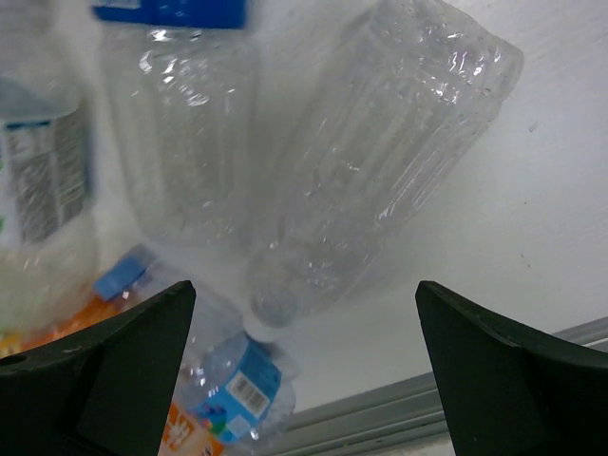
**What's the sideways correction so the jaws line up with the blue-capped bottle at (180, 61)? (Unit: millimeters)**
From here, 65 millimeters to the left.

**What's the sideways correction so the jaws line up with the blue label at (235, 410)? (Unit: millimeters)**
From here, 46 millimeters to the left.

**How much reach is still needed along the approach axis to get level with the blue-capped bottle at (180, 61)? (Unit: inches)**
About 4.7 inches, forward only.

